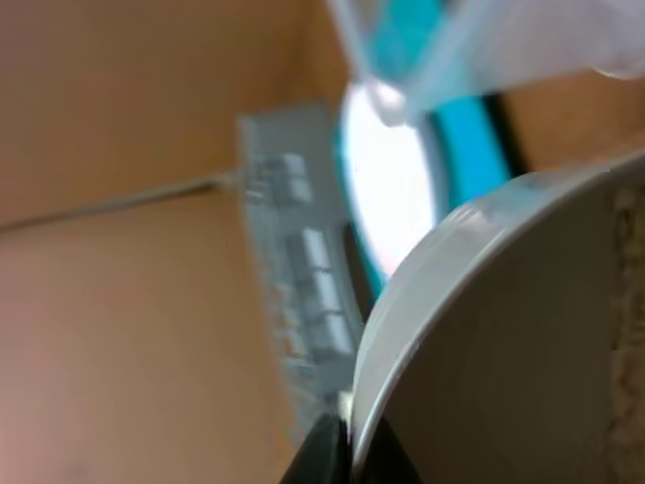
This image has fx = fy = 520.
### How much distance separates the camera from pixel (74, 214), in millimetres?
1126 mm, roughly.

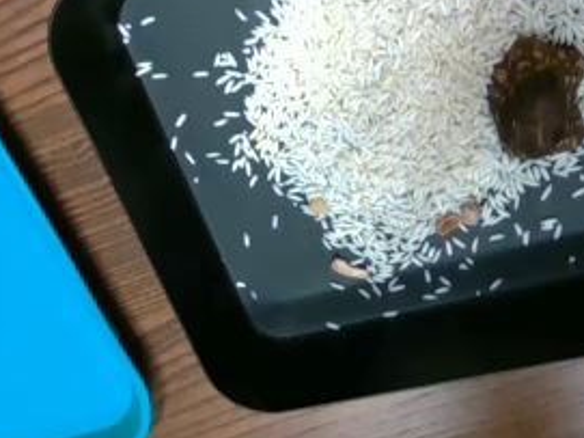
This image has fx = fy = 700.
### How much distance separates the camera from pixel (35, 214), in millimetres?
316 mm, roughly.

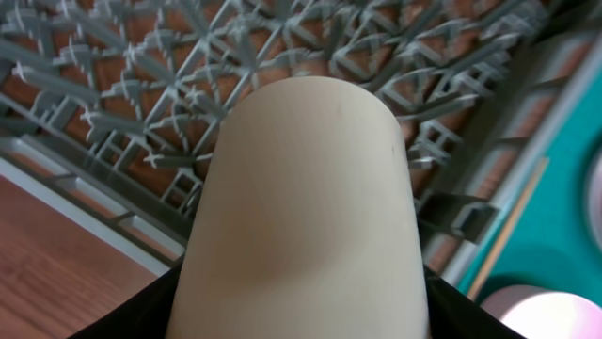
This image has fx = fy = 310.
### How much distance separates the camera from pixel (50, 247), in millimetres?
296 mm, roughly.

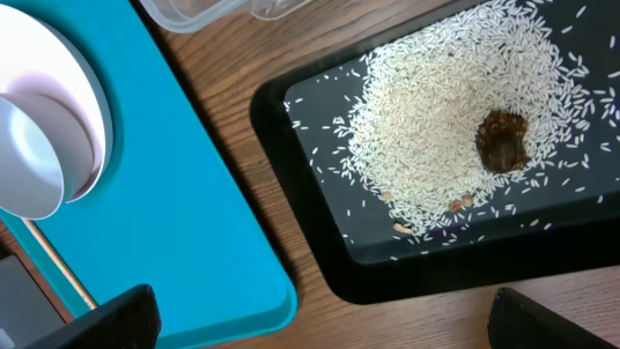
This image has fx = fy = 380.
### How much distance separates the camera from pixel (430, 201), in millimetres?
287 mm, roughly.

